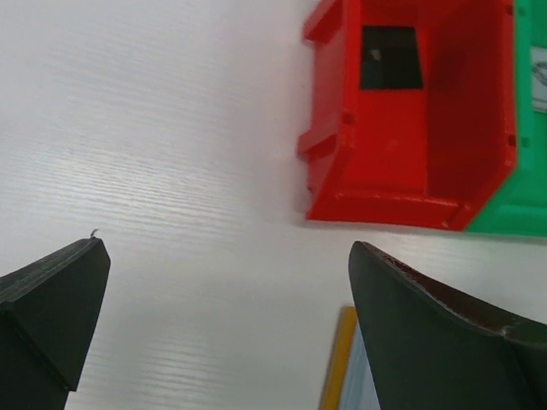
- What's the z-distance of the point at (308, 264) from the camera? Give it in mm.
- 316 millimeters
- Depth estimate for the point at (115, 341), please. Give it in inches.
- 10.7 inches
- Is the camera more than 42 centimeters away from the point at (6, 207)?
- no
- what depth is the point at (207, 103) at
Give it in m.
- 0.305 meters
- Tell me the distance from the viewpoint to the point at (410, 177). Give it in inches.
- 13.6 inches
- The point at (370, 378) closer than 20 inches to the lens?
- yes
